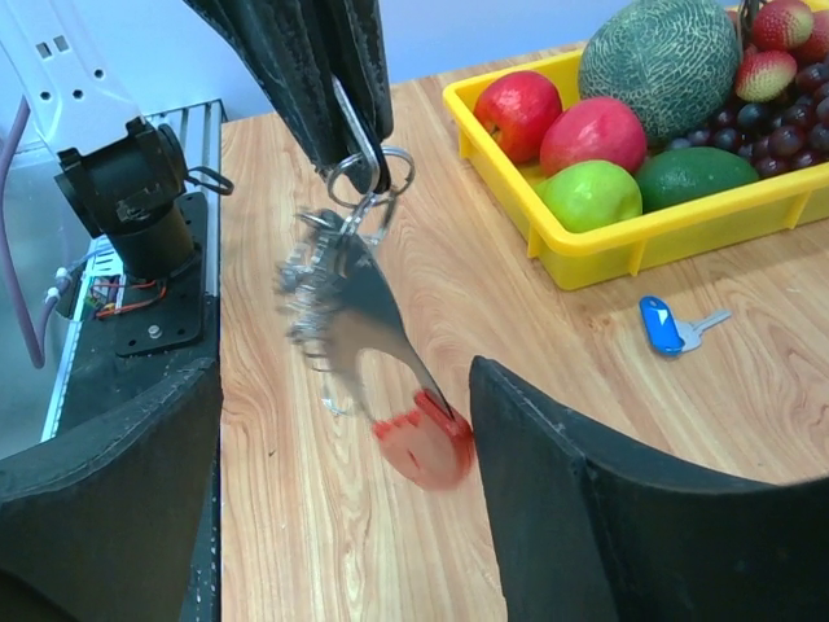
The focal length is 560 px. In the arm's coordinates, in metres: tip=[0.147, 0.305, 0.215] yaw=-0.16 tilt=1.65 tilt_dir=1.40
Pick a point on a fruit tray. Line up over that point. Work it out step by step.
Fruit tray: at (823, 191)
Going straight down, the gripper lands at: (324, 375)
Gap right in the image ≈ 0.322 m
Gap up in the image ≈ 0.238 m
Image right, in the arm's axes = (cos(yaw), sin(yaw)) = (cos(-0.16), sin(-0.16)) = (0.987, -0.159)
Image up, in the arm's axes = (-sin(yaw), cos(yaw)) = (0.159, 0.987)
Move = gap right × image right + gap up × image up = 0.322 × (0.987, -0.159) + 0.238 × (0.159, 0.987) = (0.356, 0.184) m
Goal = tip + move = (0.147, 0.305) + (0.356, 0.184) = (0.503, 0.489) m
Distance to move = √(0.356² + 0.184²) = 0.401 m
Lined up before the move (within 0.02 m)? 0.401 ≥ 0.02, so no
